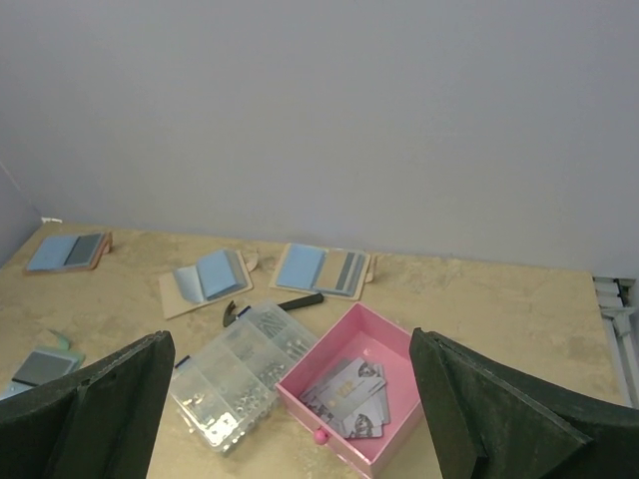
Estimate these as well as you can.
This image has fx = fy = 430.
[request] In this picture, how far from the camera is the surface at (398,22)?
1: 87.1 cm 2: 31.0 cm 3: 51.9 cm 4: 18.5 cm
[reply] 3
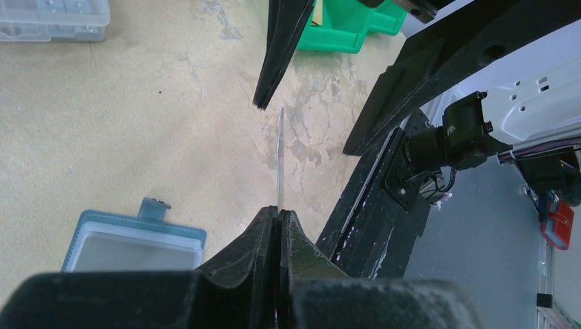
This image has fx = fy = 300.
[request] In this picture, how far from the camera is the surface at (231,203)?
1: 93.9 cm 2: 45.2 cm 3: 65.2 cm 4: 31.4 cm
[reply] 4
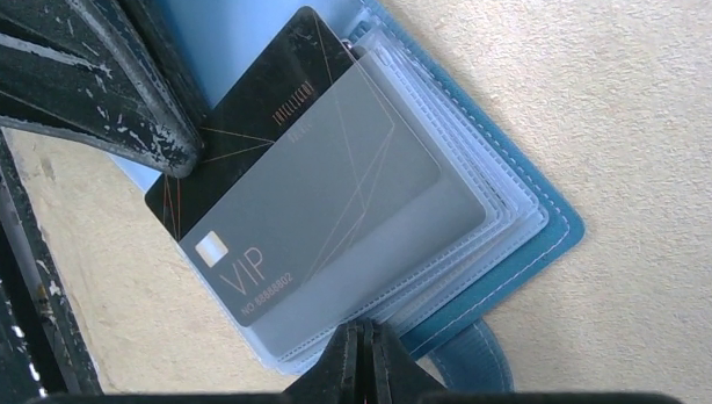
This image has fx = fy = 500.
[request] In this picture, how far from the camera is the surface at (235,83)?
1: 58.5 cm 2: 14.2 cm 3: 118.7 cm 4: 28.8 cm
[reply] 2
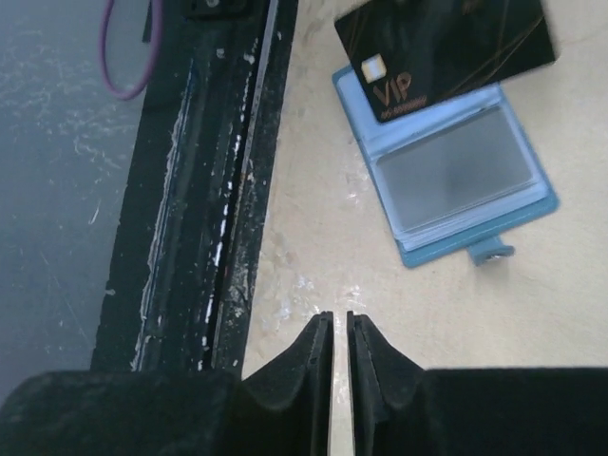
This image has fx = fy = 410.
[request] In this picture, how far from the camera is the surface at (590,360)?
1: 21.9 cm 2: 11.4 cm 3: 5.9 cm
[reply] 1
